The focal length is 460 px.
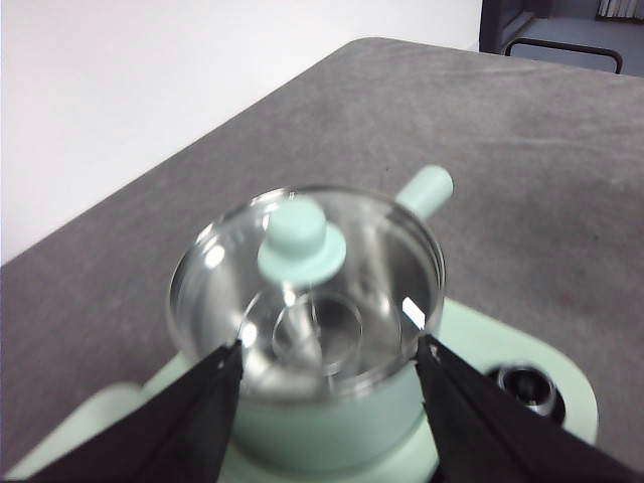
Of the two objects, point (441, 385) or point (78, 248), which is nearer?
point (441, 385)

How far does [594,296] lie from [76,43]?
589mm

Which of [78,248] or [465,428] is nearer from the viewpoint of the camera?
[465,428]

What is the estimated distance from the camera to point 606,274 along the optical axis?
425 millimetres

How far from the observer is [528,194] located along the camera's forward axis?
51.7 centimetres

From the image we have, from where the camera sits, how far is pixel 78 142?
0.55 meters

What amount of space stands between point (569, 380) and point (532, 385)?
0.04m

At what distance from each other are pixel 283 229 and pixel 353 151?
1.333 ft

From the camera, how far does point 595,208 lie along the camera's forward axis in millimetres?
490

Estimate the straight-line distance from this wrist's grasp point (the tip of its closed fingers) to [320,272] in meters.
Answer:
0.12

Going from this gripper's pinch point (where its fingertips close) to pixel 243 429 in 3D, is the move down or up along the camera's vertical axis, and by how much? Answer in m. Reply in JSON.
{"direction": "down", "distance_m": 0.070}

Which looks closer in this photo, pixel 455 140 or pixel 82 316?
pixel 82 316

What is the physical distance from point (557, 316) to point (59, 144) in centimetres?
55.4

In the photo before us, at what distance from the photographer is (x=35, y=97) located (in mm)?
493

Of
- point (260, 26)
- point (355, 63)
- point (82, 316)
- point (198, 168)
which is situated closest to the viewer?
point (82, 316)

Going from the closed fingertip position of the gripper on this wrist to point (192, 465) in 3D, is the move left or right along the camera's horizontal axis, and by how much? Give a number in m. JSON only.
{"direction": "left", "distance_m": 0.028}

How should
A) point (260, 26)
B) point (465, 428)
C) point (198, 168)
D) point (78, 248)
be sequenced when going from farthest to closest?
point (260, 26)
point (198, 168)
point (78, 248)
point (465, 428)

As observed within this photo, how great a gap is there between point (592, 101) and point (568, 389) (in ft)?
1.67

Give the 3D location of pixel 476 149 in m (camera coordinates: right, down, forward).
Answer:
(0.189, -0.120, 0.591)

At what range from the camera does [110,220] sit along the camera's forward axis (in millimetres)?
560

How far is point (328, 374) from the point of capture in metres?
0.27

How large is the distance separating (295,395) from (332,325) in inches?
4.14

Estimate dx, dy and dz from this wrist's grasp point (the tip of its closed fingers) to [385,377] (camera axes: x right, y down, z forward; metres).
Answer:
(0.026, 0.037, 0.100)

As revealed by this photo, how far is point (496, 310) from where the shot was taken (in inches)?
16.02

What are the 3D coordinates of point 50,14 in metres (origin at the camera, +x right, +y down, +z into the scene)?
(-0.292, -0.238, 0.477)

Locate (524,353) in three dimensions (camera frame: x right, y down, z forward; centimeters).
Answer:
(13.3, 7.6, 31.3)

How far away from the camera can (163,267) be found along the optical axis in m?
0.49
